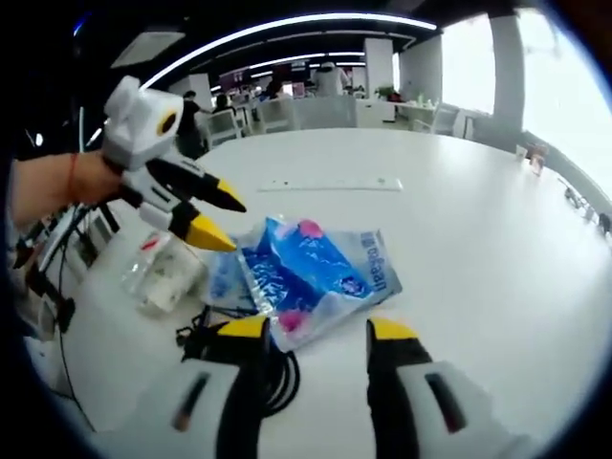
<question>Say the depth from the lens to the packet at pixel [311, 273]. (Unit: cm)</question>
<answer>approximately 18.2 cm</answer>
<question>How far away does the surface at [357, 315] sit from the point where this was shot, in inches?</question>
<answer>approximately 7.3 in</answer>
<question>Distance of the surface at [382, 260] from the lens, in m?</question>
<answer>approximately 0.206 m</answer>
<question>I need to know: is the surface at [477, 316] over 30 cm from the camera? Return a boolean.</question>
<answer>false</answer>
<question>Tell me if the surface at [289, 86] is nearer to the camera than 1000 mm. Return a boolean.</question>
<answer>false</answer>
